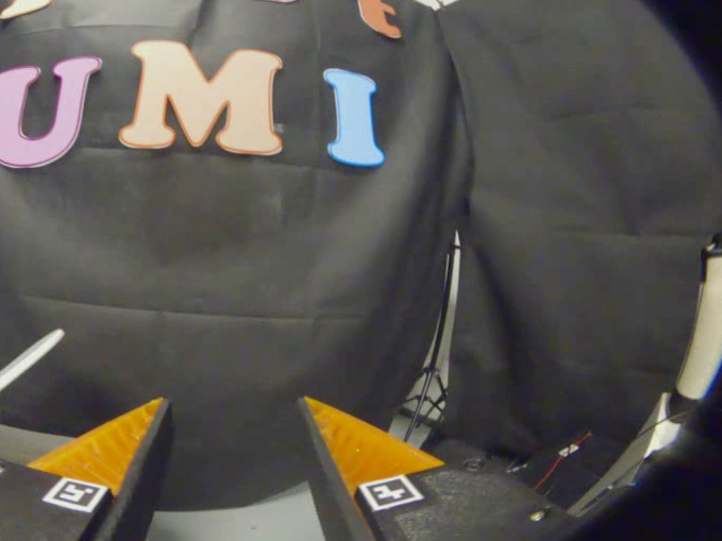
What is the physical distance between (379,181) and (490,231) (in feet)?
1.56

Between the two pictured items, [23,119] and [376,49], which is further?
[376,49]

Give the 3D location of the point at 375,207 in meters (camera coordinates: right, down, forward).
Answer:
(0.042, -0.177, 0.853)

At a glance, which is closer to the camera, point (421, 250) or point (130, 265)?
point (130, 265)

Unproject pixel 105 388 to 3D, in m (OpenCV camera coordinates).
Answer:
(-0.477, 0.291, 0.504)

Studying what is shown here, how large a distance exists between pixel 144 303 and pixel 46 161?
1.367 ft

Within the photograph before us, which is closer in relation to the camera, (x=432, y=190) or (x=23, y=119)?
(x=23, y=119)

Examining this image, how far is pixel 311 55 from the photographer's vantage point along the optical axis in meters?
0.81

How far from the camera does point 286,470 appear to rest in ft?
2.46

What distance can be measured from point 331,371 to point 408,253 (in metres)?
0.42

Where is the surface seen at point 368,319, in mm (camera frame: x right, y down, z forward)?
(23, 137, 847)

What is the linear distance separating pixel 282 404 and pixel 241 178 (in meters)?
0.59

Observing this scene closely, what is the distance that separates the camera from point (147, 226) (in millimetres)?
564

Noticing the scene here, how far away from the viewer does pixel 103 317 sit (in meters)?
0.51

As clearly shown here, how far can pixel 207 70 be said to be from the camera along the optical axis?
64.2 centimetres

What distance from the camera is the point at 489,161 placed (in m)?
1.13

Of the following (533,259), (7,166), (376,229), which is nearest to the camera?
(7,166)

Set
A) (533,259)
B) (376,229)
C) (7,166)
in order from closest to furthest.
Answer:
(7,166), (376,229), (533,259)

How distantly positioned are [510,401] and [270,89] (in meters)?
1.31

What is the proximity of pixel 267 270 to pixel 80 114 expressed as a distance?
0.59 meters

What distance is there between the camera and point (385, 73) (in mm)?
984

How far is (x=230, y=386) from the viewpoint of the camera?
0.65 meters

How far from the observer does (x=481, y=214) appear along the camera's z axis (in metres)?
1.14
